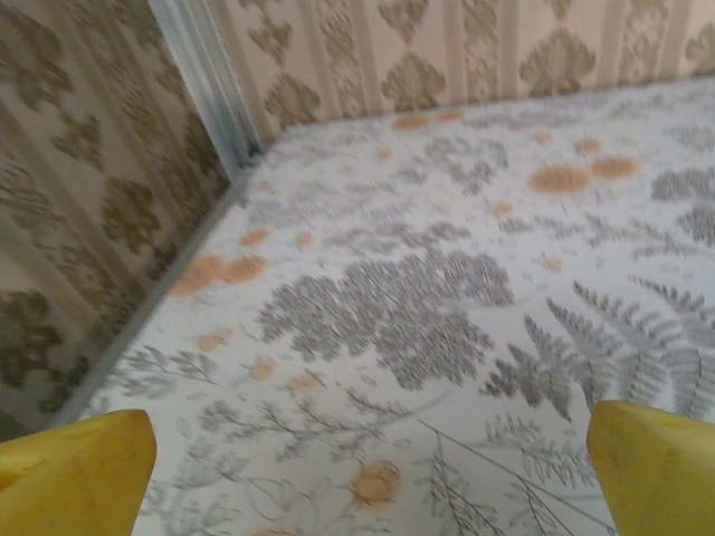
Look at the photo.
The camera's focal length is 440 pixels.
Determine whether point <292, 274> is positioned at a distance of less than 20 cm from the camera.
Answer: No.
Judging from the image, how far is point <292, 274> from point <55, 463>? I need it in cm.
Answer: About 23.8 cm.
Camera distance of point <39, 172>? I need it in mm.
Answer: About 313 mm.
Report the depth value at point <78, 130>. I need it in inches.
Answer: About 13.5 in.
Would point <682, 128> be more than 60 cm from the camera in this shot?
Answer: No.
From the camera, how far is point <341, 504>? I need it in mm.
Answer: About 183 mm.
